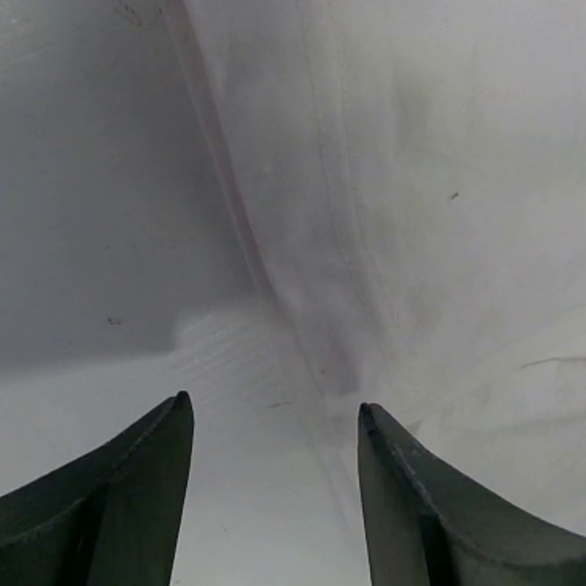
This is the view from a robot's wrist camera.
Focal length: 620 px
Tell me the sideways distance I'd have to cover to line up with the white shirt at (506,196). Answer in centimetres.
Right 6.0 centimetres.

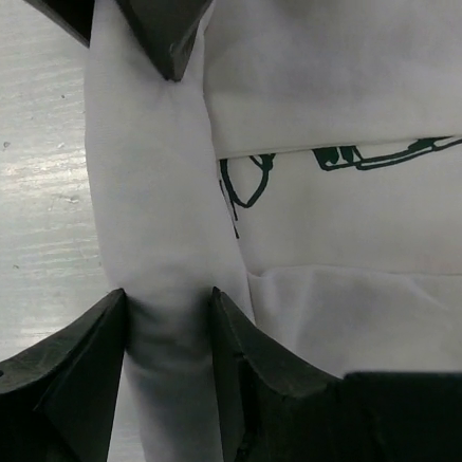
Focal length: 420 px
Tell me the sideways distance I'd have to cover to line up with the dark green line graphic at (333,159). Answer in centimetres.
Right 6.1 centimetres.

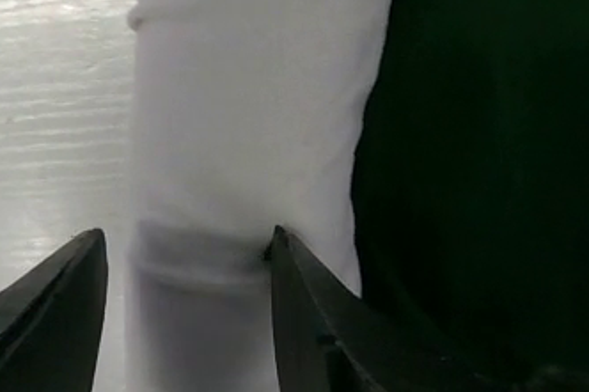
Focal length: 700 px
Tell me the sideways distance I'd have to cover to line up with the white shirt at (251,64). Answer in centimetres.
Right 1.5 centimetres.

